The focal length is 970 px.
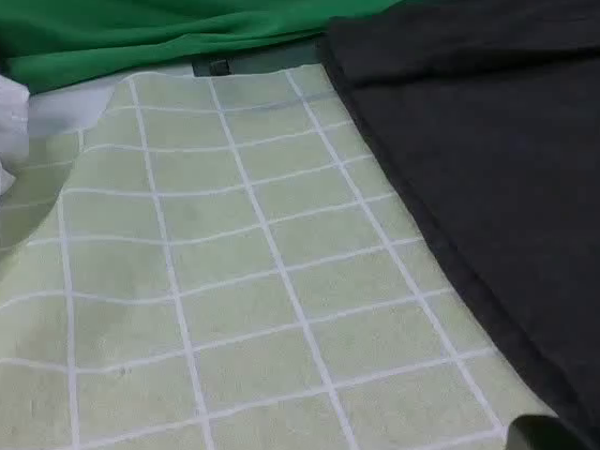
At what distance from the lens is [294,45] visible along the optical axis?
0.628 m

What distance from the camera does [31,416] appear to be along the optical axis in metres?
0.356

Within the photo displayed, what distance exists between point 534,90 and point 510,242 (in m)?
0.137

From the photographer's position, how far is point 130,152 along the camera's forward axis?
53.0 cm

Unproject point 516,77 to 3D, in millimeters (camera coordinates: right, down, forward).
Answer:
(113, -78, 527)

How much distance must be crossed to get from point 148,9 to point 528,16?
0.782 ft

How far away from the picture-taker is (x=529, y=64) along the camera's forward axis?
533 mm

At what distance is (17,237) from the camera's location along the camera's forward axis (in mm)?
477

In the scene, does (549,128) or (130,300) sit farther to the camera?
(549,128)

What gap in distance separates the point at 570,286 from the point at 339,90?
0.720 feet

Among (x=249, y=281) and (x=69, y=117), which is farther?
(x=69, y=117)

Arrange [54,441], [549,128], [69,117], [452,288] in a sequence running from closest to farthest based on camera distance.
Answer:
1. [54,441]
2. [452,288]
3. [549,128]
4. [69,117]

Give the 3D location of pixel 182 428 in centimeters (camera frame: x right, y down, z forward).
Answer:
(-4.2, 7.4, 34.6)

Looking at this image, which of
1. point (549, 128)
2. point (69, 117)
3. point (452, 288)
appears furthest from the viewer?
point (69, 117)

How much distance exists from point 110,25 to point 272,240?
0.262 meters

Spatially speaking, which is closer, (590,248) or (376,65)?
(590,248)

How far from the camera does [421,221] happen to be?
436mm

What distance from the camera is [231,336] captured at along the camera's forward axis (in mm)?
387

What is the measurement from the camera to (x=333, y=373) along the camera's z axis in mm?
363

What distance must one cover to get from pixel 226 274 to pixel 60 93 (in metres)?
0.258

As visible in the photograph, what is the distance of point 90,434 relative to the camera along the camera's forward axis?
0.348 metres

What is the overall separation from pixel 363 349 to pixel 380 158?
0.465 feet

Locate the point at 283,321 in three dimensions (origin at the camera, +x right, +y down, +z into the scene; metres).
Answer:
(-0.007, 0.039, 0.393)
